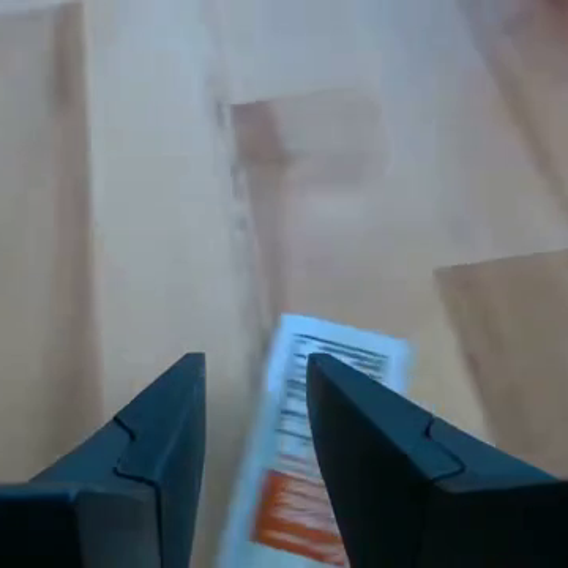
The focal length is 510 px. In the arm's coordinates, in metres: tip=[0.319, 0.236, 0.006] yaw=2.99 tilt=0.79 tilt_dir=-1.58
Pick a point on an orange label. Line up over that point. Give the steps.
Orange label: at (294, 526)
Going straight down, the gripper lands at: (272, 401)
Error right in the picture ≈ 0.004 m
Error up in the picture ≈ -0.031 m
Picture right, in the arm's axes = (cos(yaw), sin(yaw)) = (cos(2.99), sin(2.99)) = (-0.989, 0.151)
Picture up, in the arm's axes = (-sin(yaw), cos(yaw)) = (-0.151, -0.989)
Move = error right * picture right + error up * picture up = 0.004 * (-0.989, 0.151) + (-0.031) * (-0.151, -0.989) = (0.001, 0.031) m
Target = tip + move = (0.319, 0.236) + (0.001, 0.031) = (0.320, 0.267) m
Distance to move = sqrt(0.001^2 + 0.031^2) = 0.031 m
Lined up already (within 0.02 m)? 0.031 >= 0.02, so no
